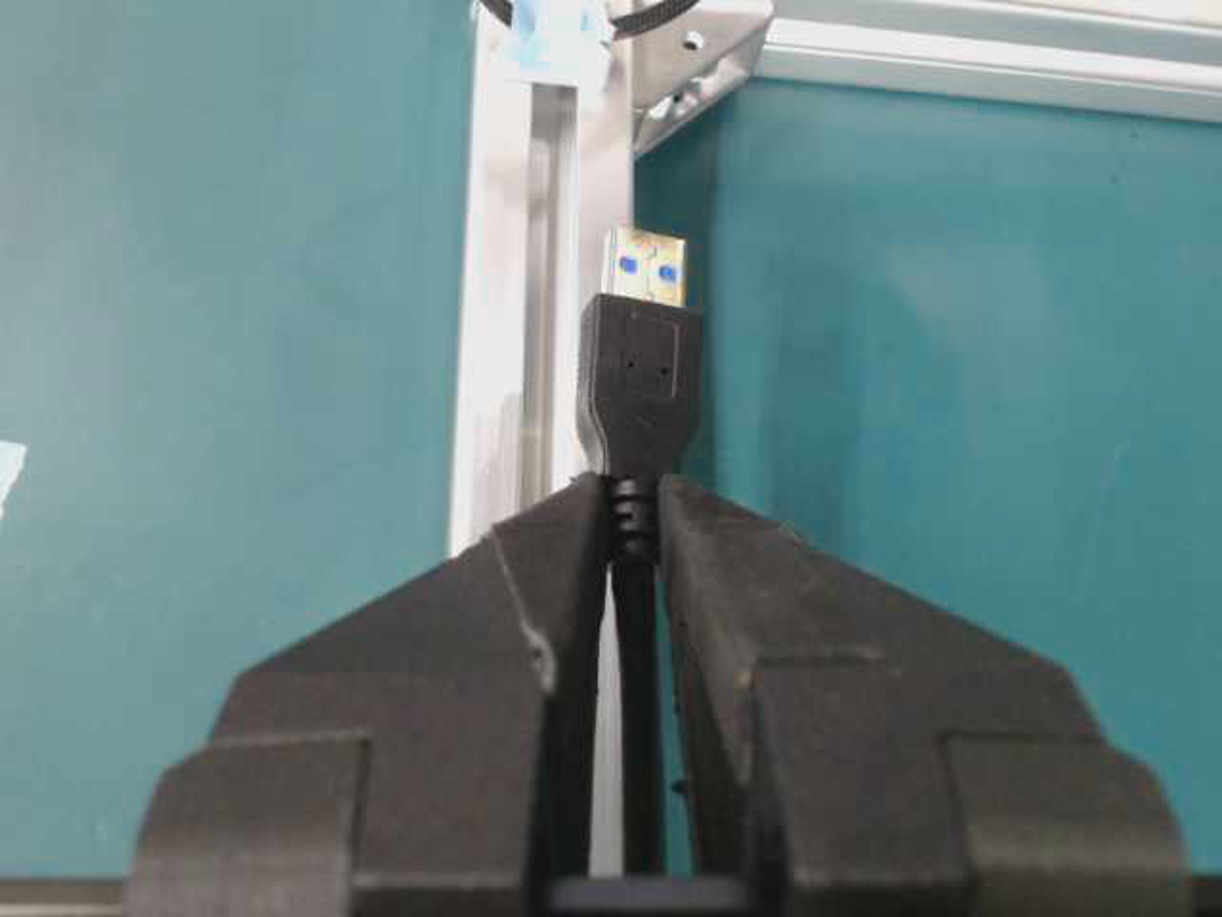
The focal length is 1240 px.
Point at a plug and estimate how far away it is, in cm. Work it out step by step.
Position in the image: (644, 373)
Edge pixels: (580, 390), (700, 394)
Size in pixels = √((700 - 580)² + (394 - 390)²) = 120 px
True size ≈ 1.6 cm
Depth = focal length · true size / size in pixels = 1240 · 1.6 / 120 = 16.5 cm
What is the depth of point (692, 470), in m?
0.232
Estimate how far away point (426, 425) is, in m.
0.227
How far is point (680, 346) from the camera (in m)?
0.168
